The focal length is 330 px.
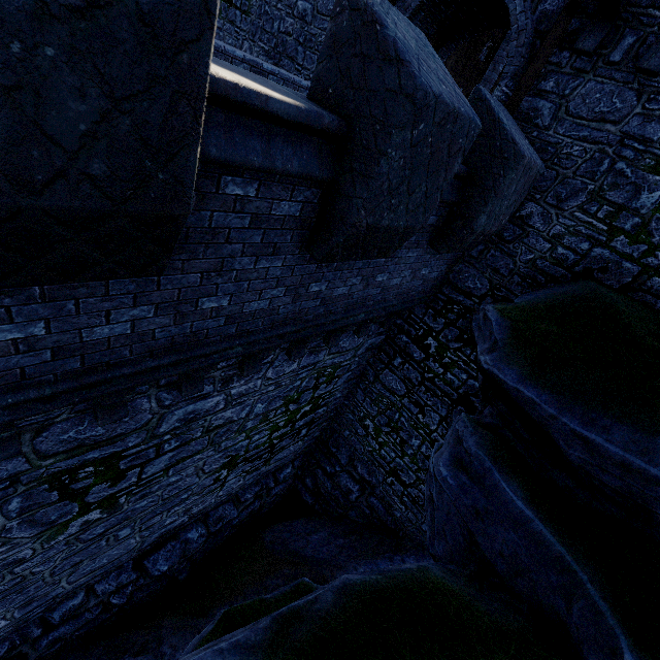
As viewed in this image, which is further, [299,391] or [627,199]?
[299,391]

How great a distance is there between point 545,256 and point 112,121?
7.05 metres

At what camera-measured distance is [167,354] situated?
136 inches

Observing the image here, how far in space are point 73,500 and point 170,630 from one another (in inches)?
219

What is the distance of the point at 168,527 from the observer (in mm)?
8250

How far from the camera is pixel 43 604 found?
661 centimetres

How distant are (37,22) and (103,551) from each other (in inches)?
342

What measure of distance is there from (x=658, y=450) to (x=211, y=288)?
187 inches

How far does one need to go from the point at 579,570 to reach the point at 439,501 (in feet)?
7.29

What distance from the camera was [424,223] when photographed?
4.05 meters

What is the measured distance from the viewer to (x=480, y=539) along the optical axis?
3945 mm

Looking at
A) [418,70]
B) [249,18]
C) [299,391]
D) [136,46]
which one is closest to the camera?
[136,46]

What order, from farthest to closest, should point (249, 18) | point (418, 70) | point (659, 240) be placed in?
point (249, 18), point (659, 240), point (418, 70)

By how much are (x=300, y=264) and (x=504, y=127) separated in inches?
145

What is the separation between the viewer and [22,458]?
3.77 m

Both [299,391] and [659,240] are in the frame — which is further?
[299,391]

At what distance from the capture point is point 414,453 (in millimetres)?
9367

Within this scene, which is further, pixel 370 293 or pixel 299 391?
pixel 299 391

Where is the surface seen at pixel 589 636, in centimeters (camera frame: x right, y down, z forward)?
(230, 272, 293)

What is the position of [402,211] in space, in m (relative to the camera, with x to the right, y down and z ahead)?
(0.78, -1.27, 3.56)

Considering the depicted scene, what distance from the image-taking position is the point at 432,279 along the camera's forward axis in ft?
23.6

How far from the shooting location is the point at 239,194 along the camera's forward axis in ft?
9.00

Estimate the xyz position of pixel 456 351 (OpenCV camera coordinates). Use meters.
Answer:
(3.03, 0.51, 7.92)
